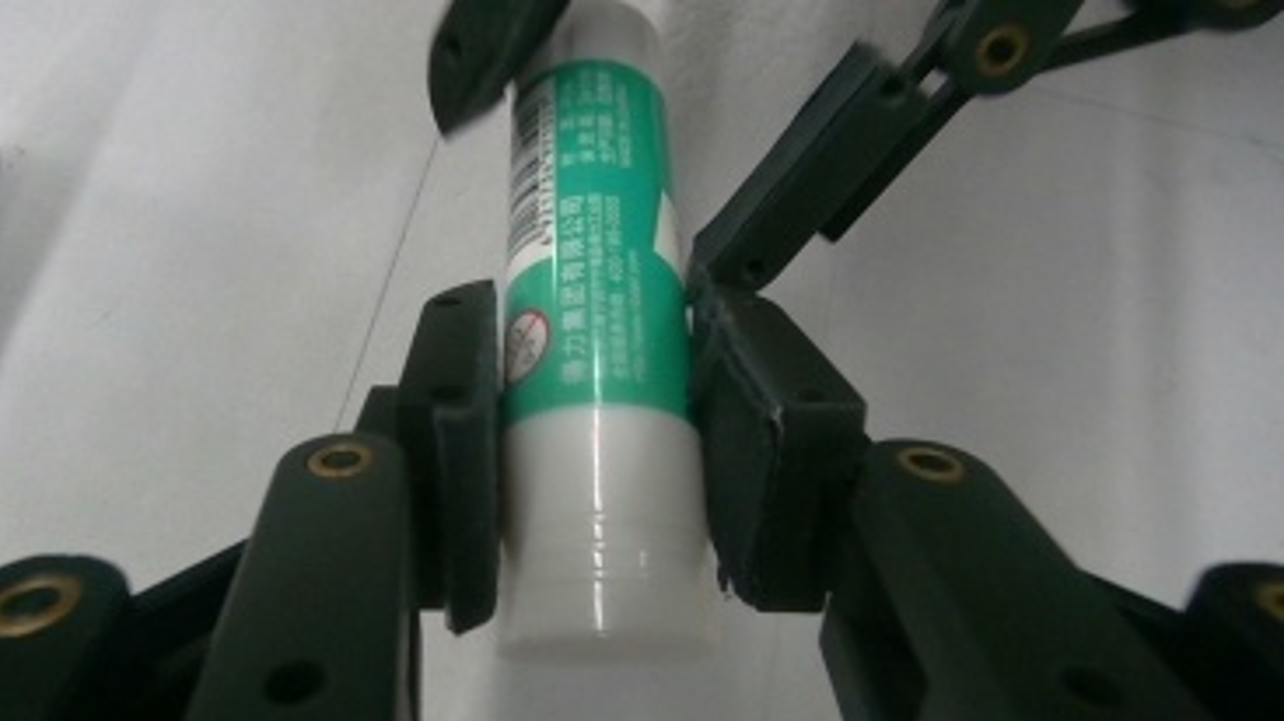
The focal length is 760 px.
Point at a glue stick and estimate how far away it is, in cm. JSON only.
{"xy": [607, 596], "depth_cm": 7.3}
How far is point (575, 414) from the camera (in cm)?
8.0
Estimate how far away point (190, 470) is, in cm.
14.7
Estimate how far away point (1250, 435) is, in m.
0.157
